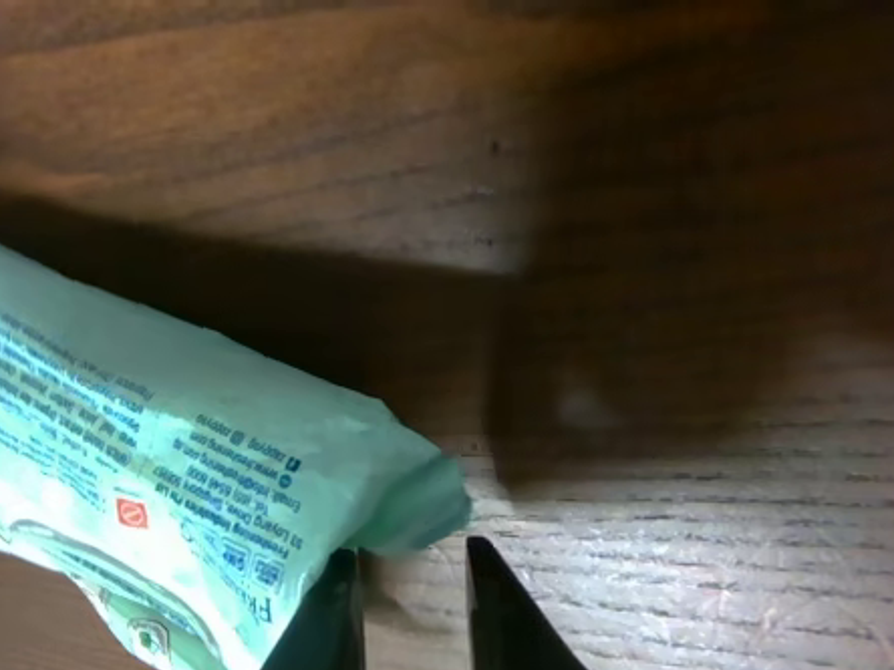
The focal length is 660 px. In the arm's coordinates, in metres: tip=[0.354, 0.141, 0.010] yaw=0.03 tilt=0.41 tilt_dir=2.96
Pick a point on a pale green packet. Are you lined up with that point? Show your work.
Pale green packet: pixel (170, 469)
Spot straight below the gripper: (439, 523)
Offset right in the picture ≈ -0.030 m
Offset up in the picture ≈ 0.018 m
Picture right, in the arm's axes = (cos(yaw), sin(yaw)) = (cos(0.03), sin(0.03)) = (1.000, 0.030)
Picture up, in the arm's axes = (-sin(yaw), cos(yaw)) = (-0.030, 1.000)
Move = offset right × picture right + offset up × picture up = -0.030 × (1.000, 0.030) + 0.018 × (-0.030, 1.000) = (-0.031, 0.017) m
New position = tip + move = (0.354, 0.141) + (-0.031, 0.017) = (0.323, 0.158) m
Distance to move = √((-0.031)² + 0.017²) = 0.035 m
Lined up (within 0.02 m)? 0.035 ≥ 0.02, so no
